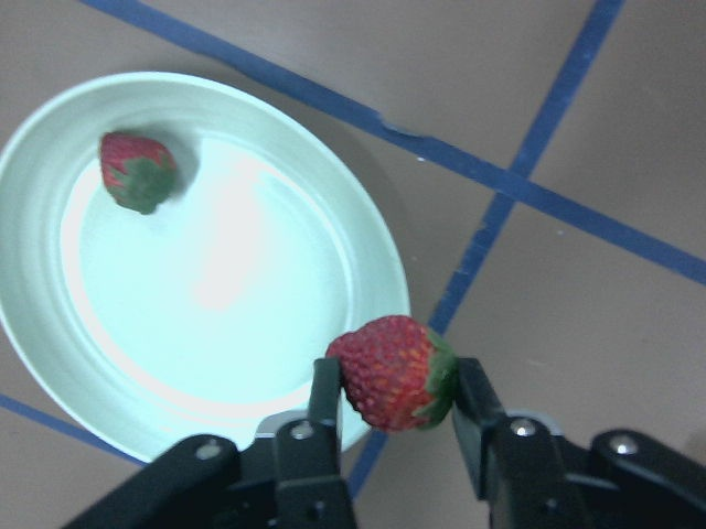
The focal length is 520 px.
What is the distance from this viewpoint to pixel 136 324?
0.262 meters

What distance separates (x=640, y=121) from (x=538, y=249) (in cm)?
6.5

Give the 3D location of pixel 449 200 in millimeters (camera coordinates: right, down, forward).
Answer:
(38, -28, 227)

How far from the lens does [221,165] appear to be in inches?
8.88

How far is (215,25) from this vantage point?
0.212 m

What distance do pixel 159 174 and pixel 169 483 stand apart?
0.146 meters

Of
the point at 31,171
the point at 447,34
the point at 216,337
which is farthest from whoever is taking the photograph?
the point at 216,337

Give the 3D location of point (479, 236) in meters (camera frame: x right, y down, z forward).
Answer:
(0.053, -0.012, 0.231)

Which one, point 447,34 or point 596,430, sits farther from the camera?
point 596,430

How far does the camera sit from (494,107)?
0.211m

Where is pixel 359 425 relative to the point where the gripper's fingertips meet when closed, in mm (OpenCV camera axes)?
(-13, 39, 88)

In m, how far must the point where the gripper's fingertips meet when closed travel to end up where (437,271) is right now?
0.091

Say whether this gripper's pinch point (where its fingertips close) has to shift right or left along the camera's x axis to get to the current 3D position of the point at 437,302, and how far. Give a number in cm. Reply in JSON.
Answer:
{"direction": "right", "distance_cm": 2.4}

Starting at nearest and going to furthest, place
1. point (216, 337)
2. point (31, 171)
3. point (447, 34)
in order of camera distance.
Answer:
point (447, 34)
point (31, 171)
point (216, 337)

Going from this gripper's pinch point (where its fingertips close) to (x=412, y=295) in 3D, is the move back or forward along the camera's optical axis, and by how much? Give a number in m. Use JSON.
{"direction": "forward", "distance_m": 0.086}

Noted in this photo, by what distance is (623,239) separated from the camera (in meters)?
0.223

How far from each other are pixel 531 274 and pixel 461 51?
102mm

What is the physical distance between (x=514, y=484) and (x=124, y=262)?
219 mm

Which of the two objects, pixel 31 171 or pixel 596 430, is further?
pixel 596 430

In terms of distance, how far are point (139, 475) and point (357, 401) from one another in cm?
6.0

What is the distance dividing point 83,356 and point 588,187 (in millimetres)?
257

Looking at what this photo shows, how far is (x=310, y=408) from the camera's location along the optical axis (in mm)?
125

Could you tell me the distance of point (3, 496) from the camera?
335 millimetres

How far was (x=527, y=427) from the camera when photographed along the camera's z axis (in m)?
0.110

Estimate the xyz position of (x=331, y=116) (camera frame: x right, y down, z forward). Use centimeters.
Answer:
(-1.3, -6.2, 21.9)

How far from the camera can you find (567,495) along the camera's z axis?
0.271ft
